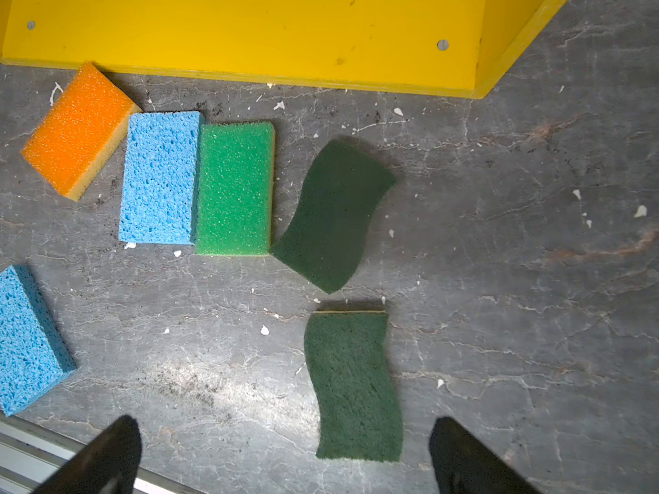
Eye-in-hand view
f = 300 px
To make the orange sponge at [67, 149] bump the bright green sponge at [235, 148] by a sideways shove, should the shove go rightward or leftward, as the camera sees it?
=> rightward
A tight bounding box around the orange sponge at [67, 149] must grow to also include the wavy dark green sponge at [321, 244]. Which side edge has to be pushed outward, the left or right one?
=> right
